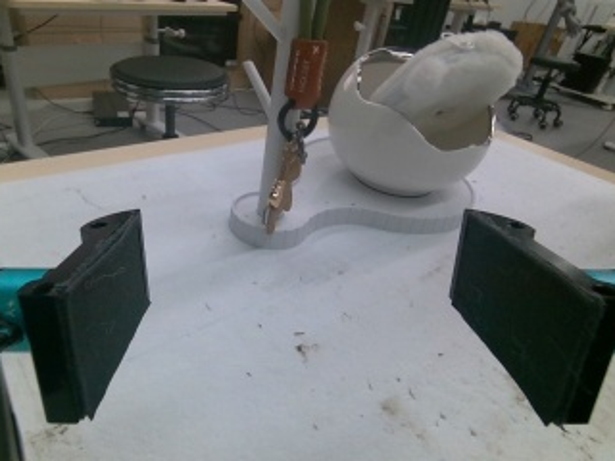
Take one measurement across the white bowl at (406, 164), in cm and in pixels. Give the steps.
True span ≈ 12.4 cm
Edge pixels: (337, 87), (468, 172)
Span in the image = √((468 − 337)² + (172 − 87)²) = 156 px
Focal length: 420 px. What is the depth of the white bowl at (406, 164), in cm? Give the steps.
Depth = focal length × true span / span in the image = 420 × 12.4 / 156 = 33.4 cm
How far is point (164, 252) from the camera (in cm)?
27.9
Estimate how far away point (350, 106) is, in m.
0.327
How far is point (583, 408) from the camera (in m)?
0.071
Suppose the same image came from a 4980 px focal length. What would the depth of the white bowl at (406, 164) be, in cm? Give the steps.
Depth = focal length × true span / span in the image = 4980 × 12.4 / 156 = 395.8 cm
